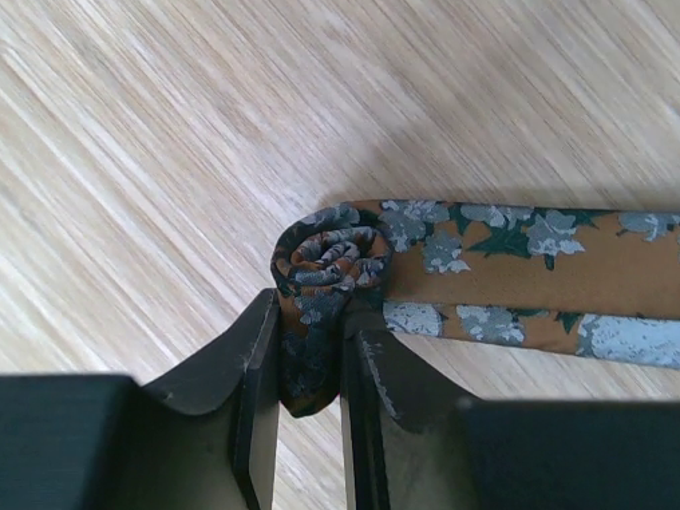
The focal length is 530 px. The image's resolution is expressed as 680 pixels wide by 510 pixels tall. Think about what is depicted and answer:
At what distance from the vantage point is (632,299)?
0.487 ft

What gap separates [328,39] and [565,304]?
0.342 feet

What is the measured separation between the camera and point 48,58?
6.70 inches

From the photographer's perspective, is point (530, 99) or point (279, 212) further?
point (279, 212)

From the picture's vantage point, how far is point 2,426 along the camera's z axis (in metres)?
0.03

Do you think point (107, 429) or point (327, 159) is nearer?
point (107, 429)

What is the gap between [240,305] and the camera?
18.2 centimetres

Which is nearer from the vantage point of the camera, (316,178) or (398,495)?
(398,495)

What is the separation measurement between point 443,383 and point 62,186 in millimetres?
157

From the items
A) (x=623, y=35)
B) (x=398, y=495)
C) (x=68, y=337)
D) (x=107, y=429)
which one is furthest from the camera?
(x=68, y=337)

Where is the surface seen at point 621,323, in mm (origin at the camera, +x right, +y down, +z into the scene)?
(80, 19, 151)

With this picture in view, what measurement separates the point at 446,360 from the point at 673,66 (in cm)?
10.7

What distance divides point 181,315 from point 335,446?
0.237 feet

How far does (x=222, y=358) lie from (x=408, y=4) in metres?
0.11

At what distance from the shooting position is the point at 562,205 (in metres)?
0.16

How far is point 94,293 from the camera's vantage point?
0.19 metres

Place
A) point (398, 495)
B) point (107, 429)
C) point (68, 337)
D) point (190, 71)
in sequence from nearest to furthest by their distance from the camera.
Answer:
point (107, 429)
point (398, 495)
point (190, 71)
point (68, 337)

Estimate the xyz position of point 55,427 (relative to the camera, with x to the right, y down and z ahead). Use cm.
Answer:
(-1.8, 1.1, 3.3)

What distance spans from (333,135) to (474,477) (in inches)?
5.50

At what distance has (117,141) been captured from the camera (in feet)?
0.57

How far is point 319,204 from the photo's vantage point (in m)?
0.17

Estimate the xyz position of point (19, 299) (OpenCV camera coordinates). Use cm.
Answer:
(-12.4, 1.7, 19.7)

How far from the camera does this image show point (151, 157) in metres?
0.17
